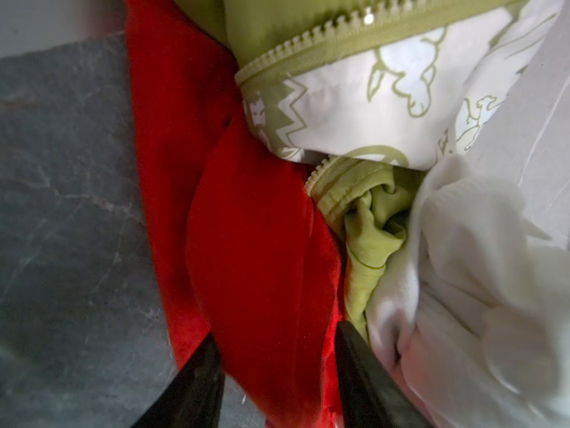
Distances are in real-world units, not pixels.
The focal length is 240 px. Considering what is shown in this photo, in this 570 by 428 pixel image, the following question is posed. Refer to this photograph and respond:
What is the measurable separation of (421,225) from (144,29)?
0.394 feet

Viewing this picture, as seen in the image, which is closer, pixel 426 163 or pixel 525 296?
pixel 525 296

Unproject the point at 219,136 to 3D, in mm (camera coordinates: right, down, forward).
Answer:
(-27, -30, 98)

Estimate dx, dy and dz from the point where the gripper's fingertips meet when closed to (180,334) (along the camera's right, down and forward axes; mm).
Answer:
(-45, 3, 12)

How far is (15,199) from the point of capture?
0.238 ft

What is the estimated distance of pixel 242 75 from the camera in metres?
0.072

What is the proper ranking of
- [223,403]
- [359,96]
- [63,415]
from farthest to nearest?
[223,403] → [63,415] → [359,96]

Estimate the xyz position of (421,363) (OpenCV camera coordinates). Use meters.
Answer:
(0.050, 0.051, 0.090)

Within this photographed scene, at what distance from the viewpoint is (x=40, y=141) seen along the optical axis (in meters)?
0.075

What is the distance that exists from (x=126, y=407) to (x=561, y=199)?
1.621 feet

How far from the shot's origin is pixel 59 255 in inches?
3.20

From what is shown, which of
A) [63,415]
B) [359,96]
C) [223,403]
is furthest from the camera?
[223,403]

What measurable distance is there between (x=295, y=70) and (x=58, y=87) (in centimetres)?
8.0

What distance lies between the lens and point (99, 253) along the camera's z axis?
0.090 meters

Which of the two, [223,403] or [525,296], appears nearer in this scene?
[525,296]

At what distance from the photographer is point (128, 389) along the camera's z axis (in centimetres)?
10.1

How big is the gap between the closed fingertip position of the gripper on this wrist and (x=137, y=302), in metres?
0.062

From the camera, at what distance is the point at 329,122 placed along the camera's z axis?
7.0cm

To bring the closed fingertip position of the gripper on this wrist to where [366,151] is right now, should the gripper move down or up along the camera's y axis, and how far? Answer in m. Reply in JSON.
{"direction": "up", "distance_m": 0.066}

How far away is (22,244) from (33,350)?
32mm

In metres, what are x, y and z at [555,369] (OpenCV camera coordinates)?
(0.065, 0.035, 0.060)

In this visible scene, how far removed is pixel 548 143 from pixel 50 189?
46.2 centimetres

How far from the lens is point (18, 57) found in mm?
70

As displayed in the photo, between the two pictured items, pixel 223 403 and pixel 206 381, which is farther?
pixel 223 403

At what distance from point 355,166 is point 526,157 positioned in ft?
1.218

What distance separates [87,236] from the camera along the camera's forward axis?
0.285ft

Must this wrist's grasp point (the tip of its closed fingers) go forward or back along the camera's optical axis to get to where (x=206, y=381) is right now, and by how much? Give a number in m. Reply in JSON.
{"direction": "back", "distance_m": 0.020}
